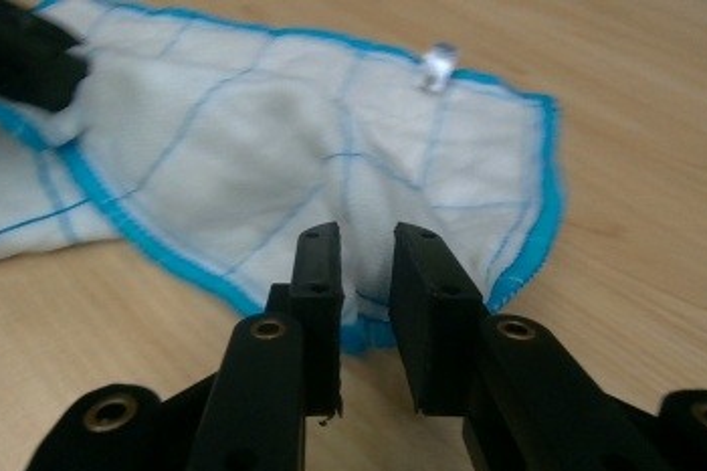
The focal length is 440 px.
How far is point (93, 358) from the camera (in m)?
0.135
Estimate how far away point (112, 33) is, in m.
0.224
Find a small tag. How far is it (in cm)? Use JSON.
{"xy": [439, 65], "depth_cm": 20.9}
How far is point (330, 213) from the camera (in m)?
0.129
